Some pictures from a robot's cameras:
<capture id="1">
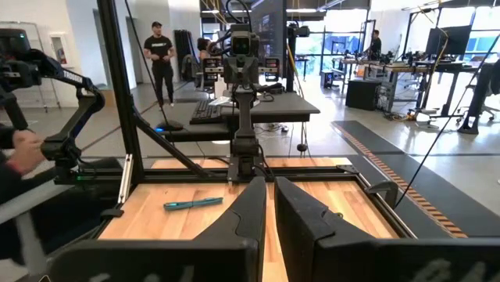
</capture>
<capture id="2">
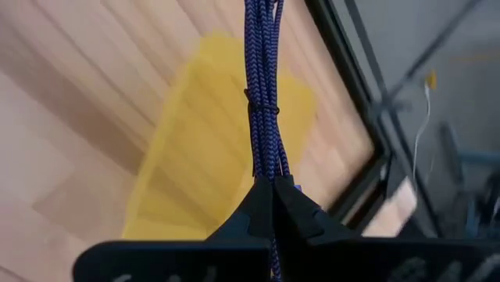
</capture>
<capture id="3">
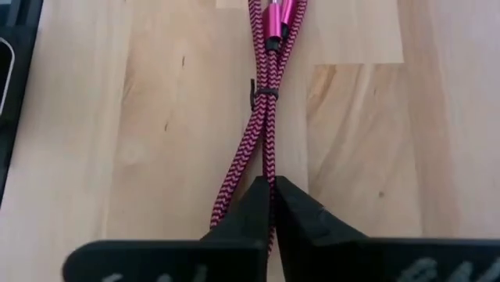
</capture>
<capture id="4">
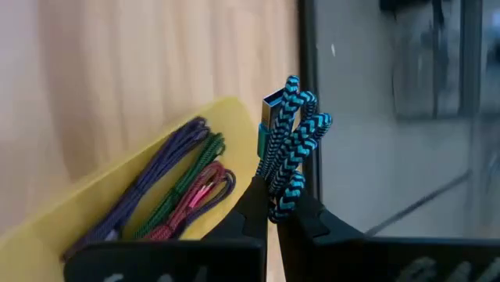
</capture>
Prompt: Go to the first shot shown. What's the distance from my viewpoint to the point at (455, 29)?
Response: Depth: 370 cm.

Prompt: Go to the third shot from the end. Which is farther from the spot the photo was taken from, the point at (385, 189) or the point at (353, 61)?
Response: The point at (385, 189), by depth.

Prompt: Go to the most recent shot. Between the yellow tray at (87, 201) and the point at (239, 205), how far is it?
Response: Looks like 18 cm.

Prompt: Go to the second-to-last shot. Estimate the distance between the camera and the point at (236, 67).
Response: Close to 12 cm.

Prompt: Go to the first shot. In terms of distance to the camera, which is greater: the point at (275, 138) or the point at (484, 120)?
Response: Probably the point at (484, 120).

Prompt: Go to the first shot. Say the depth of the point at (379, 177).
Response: Roughly 248 cm from the viewpoint.

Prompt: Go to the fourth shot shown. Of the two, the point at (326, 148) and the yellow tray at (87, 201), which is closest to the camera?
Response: Closer: the yellow tray at (87, 201)

